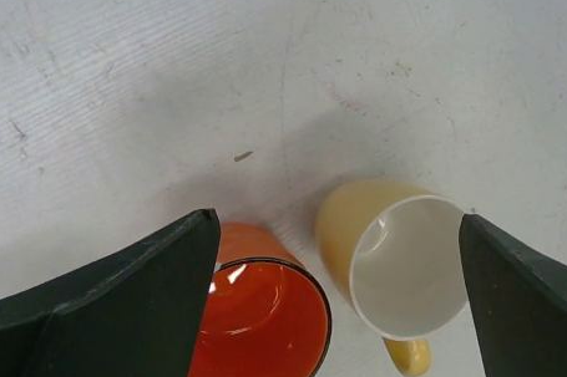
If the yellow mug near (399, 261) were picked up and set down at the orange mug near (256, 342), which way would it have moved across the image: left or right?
left

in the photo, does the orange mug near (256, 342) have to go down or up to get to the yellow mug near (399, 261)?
up

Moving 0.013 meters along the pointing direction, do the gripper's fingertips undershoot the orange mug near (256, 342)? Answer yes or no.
yes

